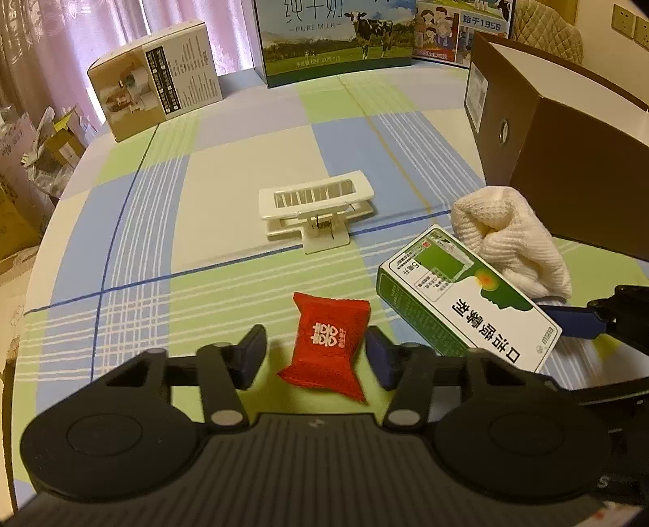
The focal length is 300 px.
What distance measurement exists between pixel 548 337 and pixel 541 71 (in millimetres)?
370

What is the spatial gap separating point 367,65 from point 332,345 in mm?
468

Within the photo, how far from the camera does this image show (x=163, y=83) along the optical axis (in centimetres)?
33.6

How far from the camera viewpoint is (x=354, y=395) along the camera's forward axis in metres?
0.146

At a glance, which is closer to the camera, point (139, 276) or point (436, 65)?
point (139, 276)

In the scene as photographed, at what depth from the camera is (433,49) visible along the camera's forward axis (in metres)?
0.450

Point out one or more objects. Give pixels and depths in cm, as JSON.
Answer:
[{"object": "red sachet", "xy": [326, 348], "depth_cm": 15.2}]

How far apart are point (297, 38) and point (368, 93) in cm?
13.7

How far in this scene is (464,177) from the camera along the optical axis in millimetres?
260

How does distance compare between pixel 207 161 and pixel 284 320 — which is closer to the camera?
pixel 284 320

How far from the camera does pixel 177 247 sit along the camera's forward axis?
233 millimetres

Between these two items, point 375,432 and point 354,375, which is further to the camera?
point 354,375

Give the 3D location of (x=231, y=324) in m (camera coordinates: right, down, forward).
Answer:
(-0.055, 0.044, 0.189)

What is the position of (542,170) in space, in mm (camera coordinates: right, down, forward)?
(165, -63, 168)

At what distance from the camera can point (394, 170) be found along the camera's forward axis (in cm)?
27.0

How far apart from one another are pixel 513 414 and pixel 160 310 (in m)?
0.217

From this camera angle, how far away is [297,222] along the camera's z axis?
0.215 metres

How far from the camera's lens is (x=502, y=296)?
15.1cm
